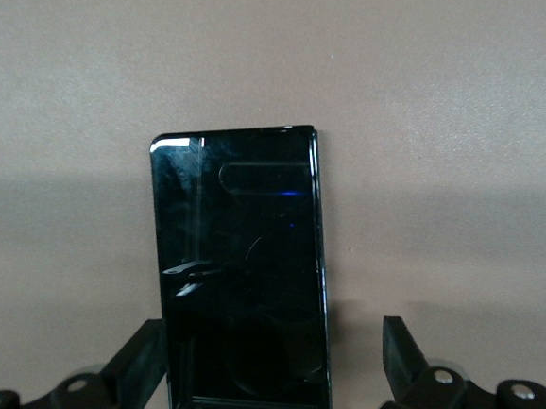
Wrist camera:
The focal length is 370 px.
Taken left-right from the claw, the black flip phone at x=236, y=192 is located 1.6 cm left.
From the lens, the black flip phone at x=236, y=192 is about 15.2 cm away.
In the wrist view, the vertical jog that puts the tool tip in line with the black flip phone at x=236, y=192 is 6.1 cm up.
